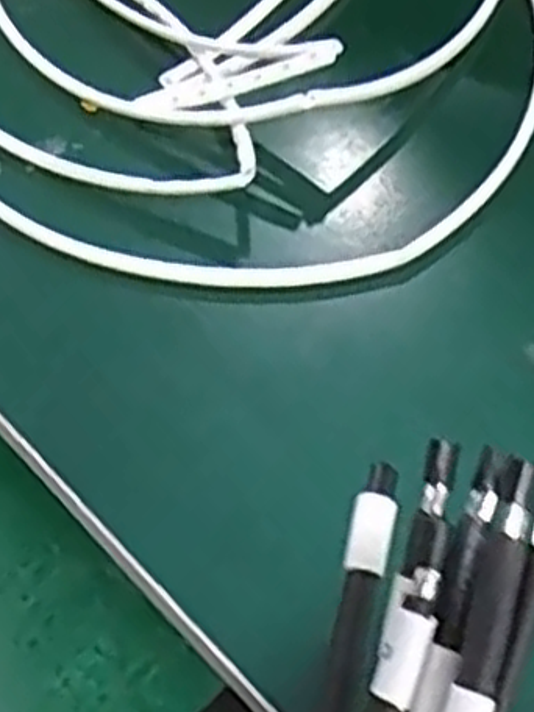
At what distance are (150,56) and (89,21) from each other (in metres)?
0.040

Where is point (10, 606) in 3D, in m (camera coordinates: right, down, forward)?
(-0.267, 0.259, 1.100)

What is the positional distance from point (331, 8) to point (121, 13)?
10.0 centimetres

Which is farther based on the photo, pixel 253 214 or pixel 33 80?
pixel 33 80

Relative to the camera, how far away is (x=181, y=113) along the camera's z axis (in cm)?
43.6

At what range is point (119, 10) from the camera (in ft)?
1.557

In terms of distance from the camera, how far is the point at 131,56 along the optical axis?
0.461 metres

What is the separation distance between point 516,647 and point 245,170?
268 millimetres

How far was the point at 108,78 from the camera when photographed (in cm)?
45.8

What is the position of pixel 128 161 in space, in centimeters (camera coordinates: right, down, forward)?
(-5.8, -8.1, 43.3)

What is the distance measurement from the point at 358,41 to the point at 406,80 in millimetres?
60

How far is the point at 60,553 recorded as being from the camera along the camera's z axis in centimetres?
111.3

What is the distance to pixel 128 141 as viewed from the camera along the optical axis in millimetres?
440

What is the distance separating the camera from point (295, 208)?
0.422 metres

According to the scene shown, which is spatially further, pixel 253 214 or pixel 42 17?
pixel 42 17

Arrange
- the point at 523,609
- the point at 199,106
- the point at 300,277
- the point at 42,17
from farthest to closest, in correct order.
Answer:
the point at 42,17 → the point at 199,106 → the point at 300,277 → the point at 523,609

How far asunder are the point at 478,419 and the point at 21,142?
22.4cm

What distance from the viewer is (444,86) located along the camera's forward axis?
1.483ft

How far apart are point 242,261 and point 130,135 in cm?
9.0

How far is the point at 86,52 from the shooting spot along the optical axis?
467mm

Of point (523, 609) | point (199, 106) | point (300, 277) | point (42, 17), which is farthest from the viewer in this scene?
point (42, 17)

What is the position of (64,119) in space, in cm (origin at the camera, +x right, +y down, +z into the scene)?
(-8.9, -10.4, 45.2)
